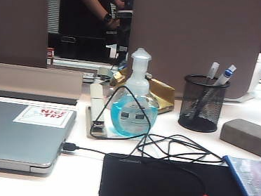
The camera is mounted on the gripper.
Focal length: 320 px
Prompt: How long is the pen cup located at x=203, y=103 physically?
Response: 4.6 inches

Prompt: What's the length of the vector from the pen cup located at x=203, y=103 to the sanitiser bottle located at x=135, y=110?
Response: 6.6 inches

Prompt: Ignore everything else; how wide is the pen cup located at x=203, y=103?
Response: 3.2 inches

Prompt: What depth does the camera see the pen cup located at x=203, y=103 at?
Response: 25.9 inches

